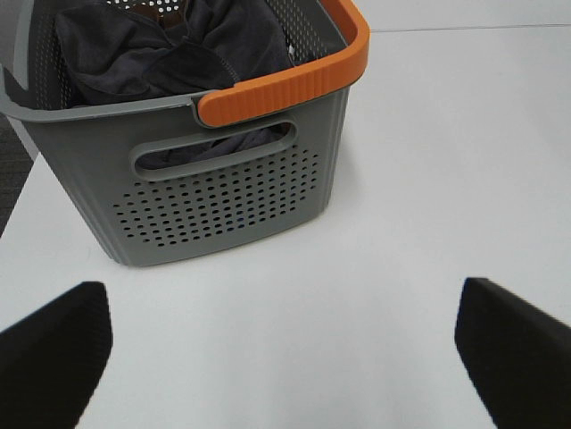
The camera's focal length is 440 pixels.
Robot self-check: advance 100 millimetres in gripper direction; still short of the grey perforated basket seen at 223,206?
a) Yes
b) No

a) Yes

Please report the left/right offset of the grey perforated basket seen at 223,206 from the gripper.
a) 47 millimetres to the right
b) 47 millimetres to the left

b) 47 millimetres to the left

